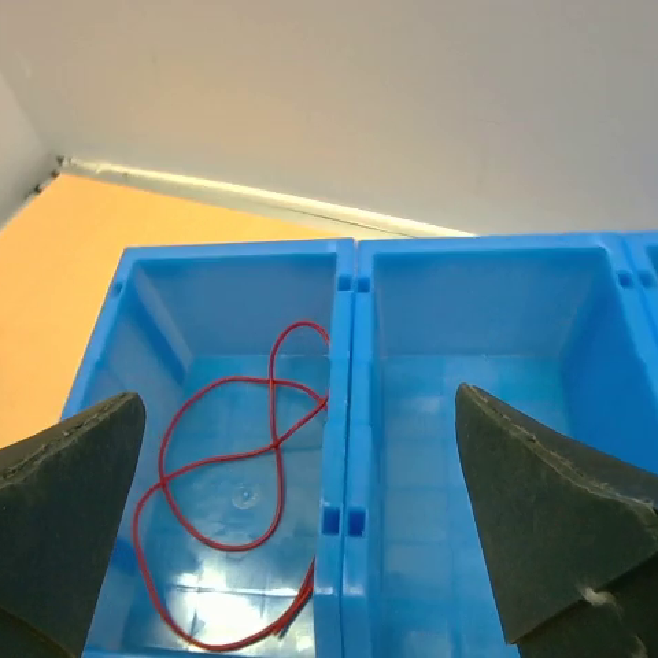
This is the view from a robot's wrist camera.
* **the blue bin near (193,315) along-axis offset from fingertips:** 0.168 metres
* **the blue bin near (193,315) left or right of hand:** left
